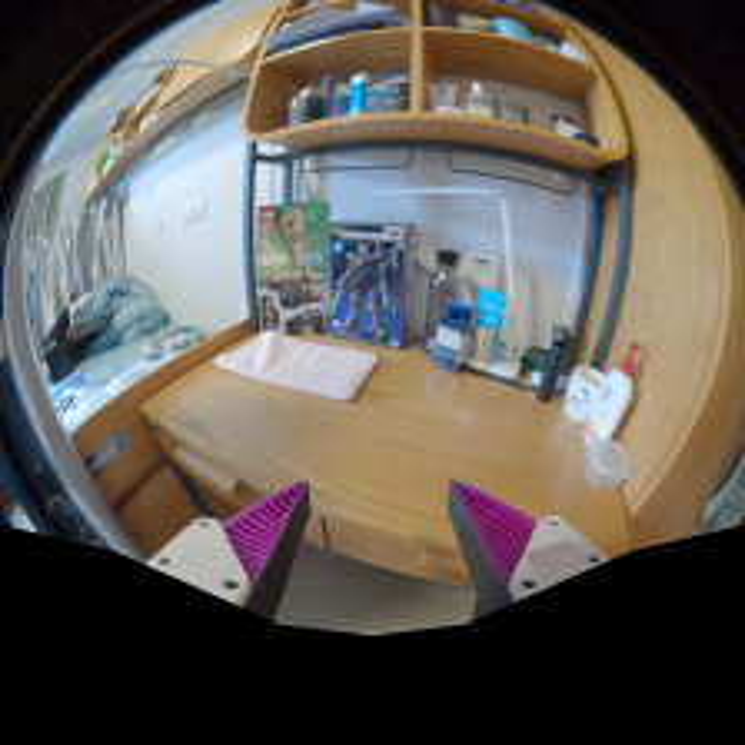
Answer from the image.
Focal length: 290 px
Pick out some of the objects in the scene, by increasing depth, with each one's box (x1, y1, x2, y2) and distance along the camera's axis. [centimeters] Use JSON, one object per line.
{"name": "white pump bottle", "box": [585, 343, 642, 442], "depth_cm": 35.4}
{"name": "white mug", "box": [562, 366, 605, 422], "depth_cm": 45.2}
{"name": "light blue box", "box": [469, 289, 502, 366], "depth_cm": 57.7}
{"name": "small blue box", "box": [432, 299, 472, 372], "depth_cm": 61.6}
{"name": "white desk lamp", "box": [372, 186, 522, 379], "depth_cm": 63.1}
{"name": "pink towel", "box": [216, 333, 379, 399], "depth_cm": 63.2}
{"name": "blue robot model box", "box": [326, 223, 416, 349], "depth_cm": 64.0}

